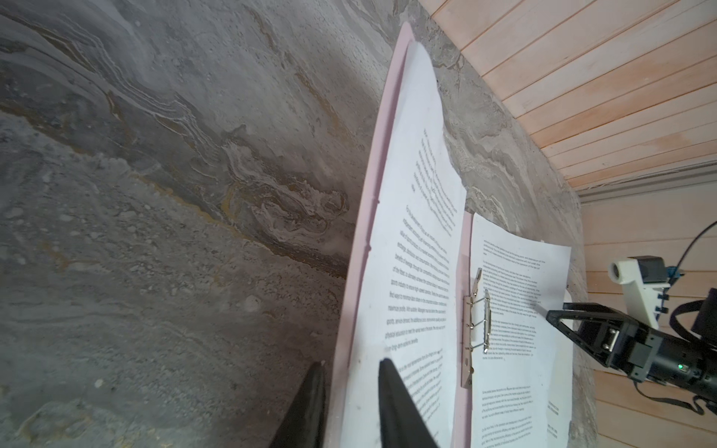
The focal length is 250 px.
Camera-wise, the spot at (632, 344) or the spot at (511, 125), which is closer?
[a] the spot at (511, 125) [b] the spot at (632, 344)
[b]
distance from camera to the spot at (459, 304)?
[a] 20 cm [b] 9 cm [c] 13 cm [d] 30 cm
[d]
Camera distance of the spot at (641, 248)?
[a] 15 cm [b] 7 cm [c] 31 cm [d] 64 cm
[d]
Check: the spot at (202, 33) nearer than 26 cm to camera?
[a] Yes [b] No
[a]
Which is at less depth: the spot at (433, 201) or the spot at (113, 431)?
[a] the spot at (433, 201) [b] the spot at (113, 431)
[b]
